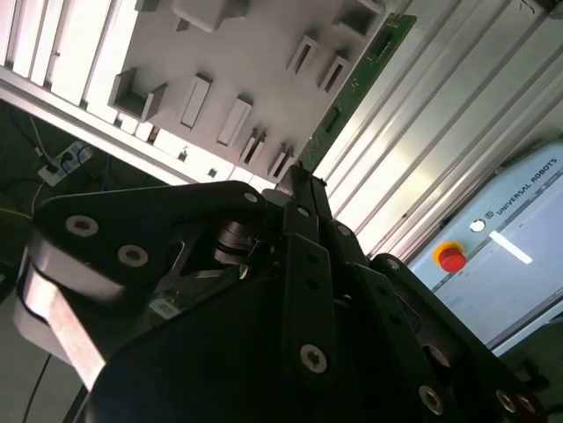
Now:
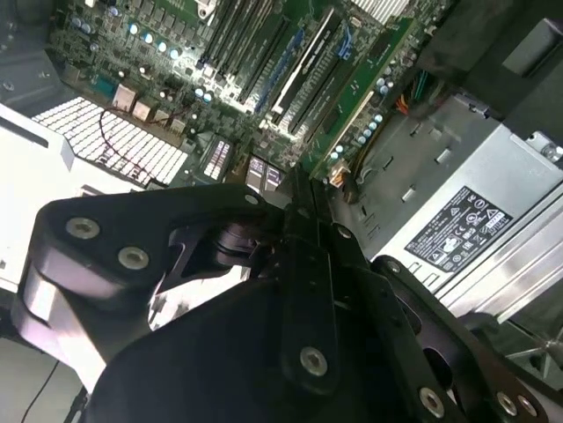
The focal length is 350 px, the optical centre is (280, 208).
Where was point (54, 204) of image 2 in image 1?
on the gripper
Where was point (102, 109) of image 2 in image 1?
out of view
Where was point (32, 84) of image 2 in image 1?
out of view
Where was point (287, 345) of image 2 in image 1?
on the gripper
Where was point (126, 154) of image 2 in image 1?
out of view
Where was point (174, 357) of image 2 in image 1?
on the gripper
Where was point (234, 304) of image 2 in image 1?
on the gripper
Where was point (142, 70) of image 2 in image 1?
out of view
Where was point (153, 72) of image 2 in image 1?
out of view
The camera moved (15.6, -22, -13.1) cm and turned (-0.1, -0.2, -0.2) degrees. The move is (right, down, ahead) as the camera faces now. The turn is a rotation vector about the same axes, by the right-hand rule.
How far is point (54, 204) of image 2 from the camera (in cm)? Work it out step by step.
Match in image 1: it moves with the camera, so can't triangulate
Depth ≈ 7.6 cm
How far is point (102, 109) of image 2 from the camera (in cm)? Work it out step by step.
Match in image 1: out of view, so can't triangulate
Depth ≈ 32.4 cm
